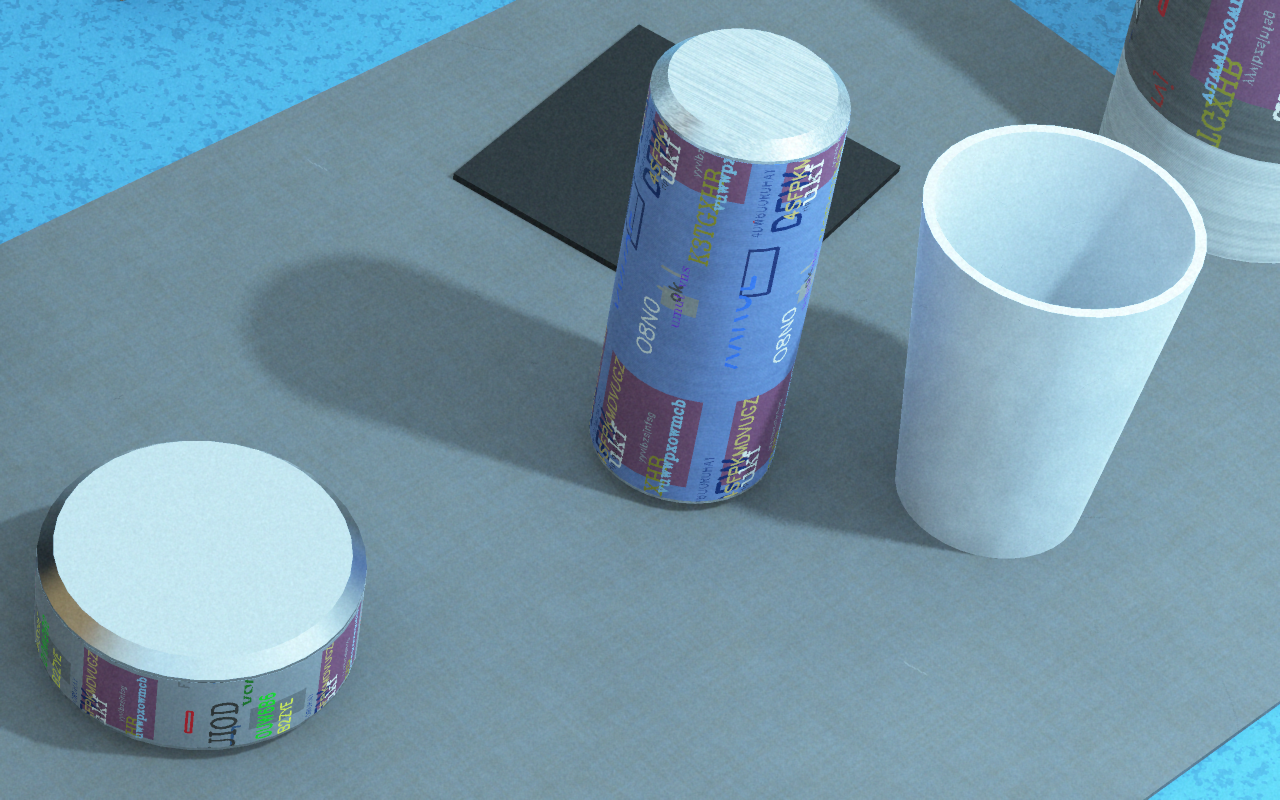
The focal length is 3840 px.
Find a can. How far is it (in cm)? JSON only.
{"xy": [198, 594], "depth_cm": 97.8}
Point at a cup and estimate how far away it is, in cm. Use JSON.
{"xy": [1018, 363], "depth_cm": 101.4}
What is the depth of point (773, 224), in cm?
100.0
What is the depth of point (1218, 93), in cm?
114.6
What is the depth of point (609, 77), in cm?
120.2
